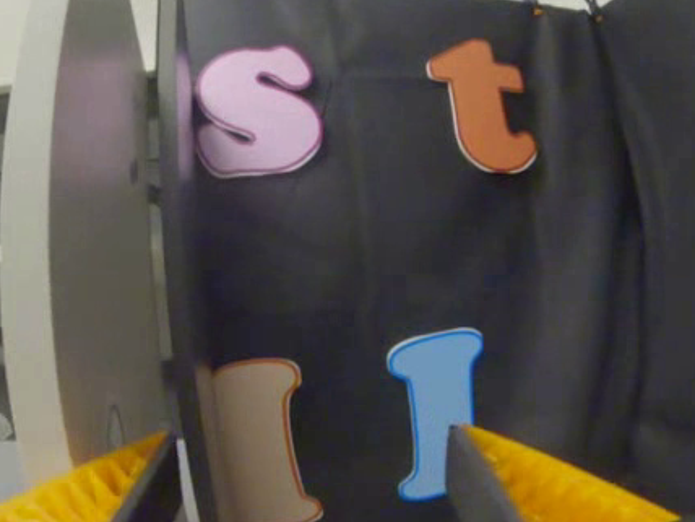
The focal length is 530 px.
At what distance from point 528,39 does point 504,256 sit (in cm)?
46.6

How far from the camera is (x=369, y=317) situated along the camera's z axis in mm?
728

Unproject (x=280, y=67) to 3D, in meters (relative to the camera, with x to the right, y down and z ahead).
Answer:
(-0.101, -0.337, 0.747)

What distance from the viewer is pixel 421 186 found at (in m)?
0.758

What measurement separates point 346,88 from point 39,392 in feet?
2.425

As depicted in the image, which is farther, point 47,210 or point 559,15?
point 559,15

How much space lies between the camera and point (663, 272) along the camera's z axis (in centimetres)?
73.2

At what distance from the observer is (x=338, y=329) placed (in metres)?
0.719

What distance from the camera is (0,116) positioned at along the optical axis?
1.295ft

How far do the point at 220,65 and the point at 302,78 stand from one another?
5.16 inches

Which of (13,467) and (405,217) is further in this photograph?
(405,217)

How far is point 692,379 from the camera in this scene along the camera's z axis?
0.658 meters

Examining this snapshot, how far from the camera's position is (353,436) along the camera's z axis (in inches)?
28.05

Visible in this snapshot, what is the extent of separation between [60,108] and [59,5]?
0.043m

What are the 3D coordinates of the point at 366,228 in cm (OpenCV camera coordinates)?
(2.7, -5.2, 73.8)

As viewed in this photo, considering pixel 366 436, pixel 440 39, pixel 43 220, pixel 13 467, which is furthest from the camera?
pixel 440 39

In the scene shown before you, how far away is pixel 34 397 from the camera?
4.48 inches

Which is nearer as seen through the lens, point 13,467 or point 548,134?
point 13,467

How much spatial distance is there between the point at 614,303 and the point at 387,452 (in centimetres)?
43.7

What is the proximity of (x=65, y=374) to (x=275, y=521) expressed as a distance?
26.87 inches

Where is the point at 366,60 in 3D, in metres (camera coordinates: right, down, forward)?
(0.035, -0.363, 0.784)

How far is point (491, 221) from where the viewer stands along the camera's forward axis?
2.529 feet

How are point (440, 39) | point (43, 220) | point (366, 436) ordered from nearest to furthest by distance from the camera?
point (43, 220), point (366, 436), point (440, 39)
